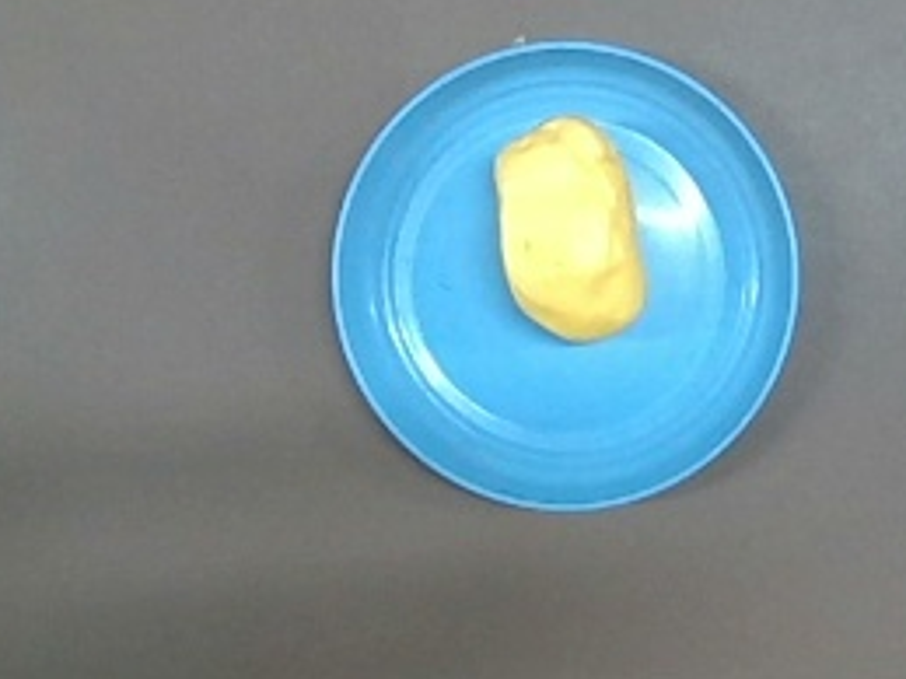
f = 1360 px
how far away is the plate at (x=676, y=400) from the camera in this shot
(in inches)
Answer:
23.1 inches.
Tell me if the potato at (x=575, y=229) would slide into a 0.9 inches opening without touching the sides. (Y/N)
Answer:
N.
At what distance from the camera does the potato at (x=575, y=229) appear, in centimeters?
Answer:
54.9 centimeters.
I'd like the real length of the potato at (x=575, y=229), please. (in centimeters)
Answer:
9.3 centimeters.
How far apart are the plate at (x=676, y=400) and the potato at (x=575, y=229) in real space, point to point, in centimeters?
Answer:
9.1 centimeters.
